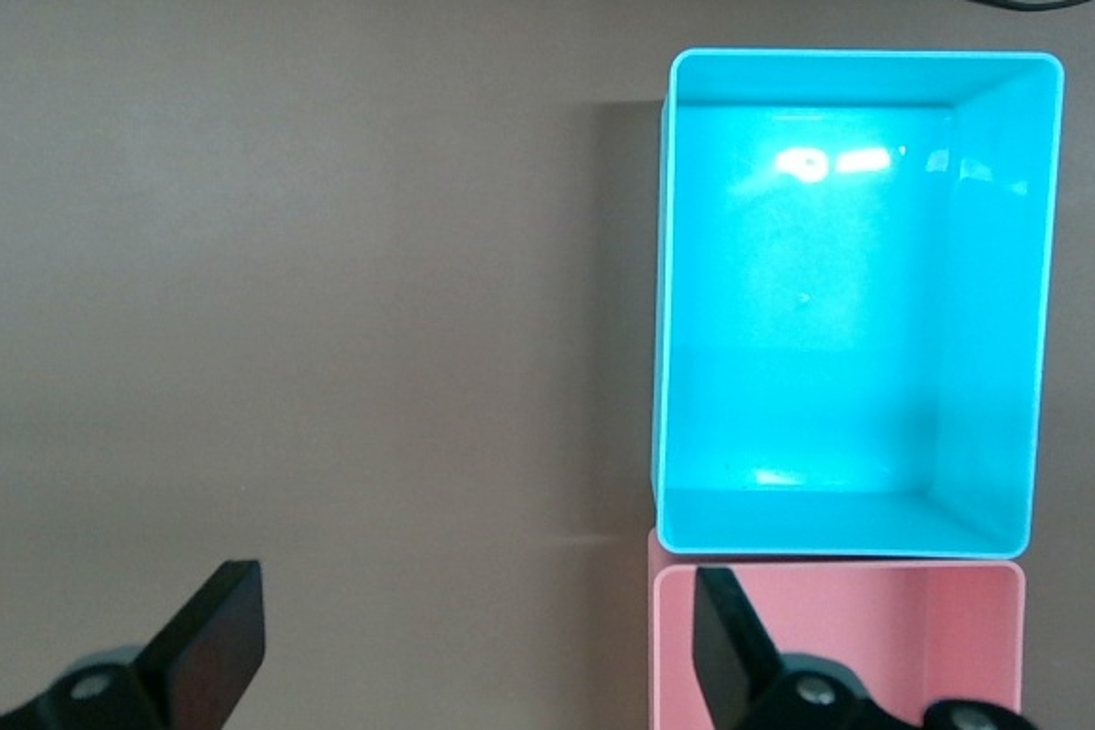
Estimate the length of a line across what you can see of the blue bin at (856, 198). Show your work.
Actual size ~ 32.2 cm
Edge pixels: (849, 553), (863, 51)
Size in the image = sqrt((863 - 849)**2 + (553 - 51)**2) = 502 px
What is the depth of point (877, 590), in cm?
57.8
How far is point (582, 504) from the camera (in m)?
0.580
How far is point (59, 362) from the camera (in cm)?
57.9
